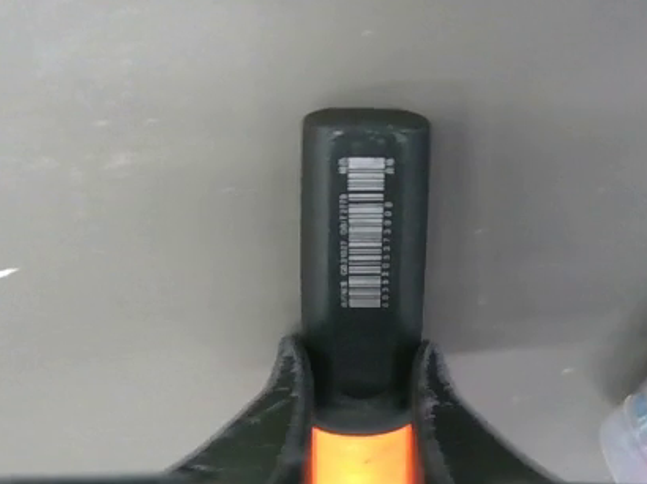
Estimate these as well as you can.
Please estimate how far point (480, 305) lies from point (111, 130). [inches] About 3.5 in.
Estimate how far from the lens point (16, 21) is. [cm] About 11.5 cm.
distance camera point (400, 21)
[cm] About 11.4 cm.
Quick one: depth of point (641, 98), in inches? About 4.7 in.
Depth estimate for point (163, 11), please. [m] About 0.114 m.
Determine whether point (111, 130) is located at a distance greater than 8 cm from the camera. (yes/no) Yes.
